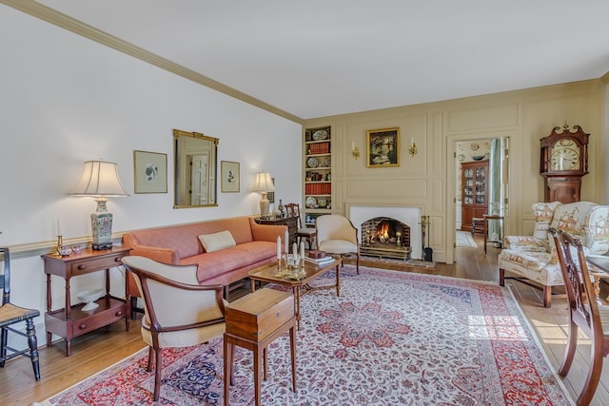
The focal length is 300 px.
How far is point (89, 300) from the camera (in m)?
2.715
